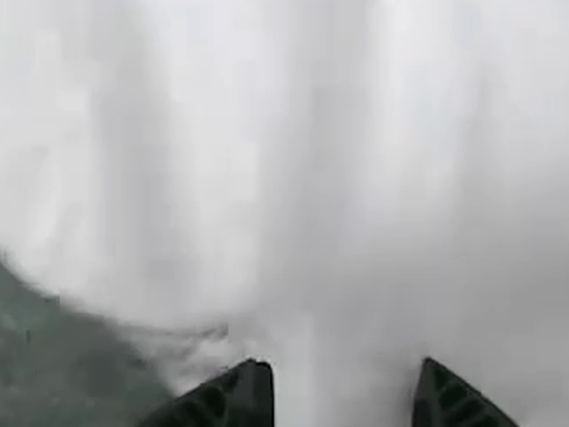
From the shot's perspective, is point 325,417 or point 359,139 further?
point 325,417

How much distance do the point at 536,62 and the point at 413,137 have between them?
25 mm

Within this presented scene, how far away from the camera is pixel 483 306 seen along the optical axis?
155 millimetres

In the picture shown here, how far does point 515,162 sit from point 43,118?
0.085 metres

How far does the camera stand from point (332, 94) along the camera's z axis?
0.140 metres

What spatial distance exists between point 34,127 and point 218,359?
0.186 feet

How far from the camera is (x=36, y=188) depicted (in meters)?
0.148

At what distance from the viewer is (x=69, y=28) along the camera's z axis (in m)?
0.137

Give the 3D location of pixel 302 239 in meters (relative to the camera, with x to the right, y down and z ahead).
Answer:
(0.004, 0.005, 0.151)

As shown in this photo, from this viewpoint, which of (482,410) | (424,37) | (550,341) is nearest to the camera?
(482,410)

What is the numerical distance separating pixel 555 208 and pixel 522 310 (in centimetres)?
2.2

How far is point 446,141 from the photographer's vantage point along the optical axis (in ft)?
0.467

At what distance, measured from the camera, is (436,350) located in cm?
15.8

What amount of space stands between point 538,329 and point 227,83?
78 mm

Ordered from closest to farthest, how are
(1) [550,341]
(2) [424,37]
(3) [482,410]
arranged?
(3) [482,410]
(2) [424,37]
(1) [550,341]

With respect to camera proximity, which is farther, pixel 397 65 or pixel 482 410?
pixel 397 65

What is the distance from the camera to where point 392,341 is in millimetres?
158

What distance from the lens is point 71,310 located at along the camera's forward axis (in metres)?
0.157

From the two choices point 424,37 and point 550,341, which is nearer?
point 424,37

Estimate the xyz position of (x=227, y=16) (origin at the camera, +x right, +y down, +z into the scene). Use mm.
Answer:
(-9, -33, 135)

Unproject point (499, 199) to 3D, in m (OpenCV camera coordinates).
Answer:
(0.040, -0.003, 0.146)

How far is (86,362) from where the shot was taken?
16.2 centimetres
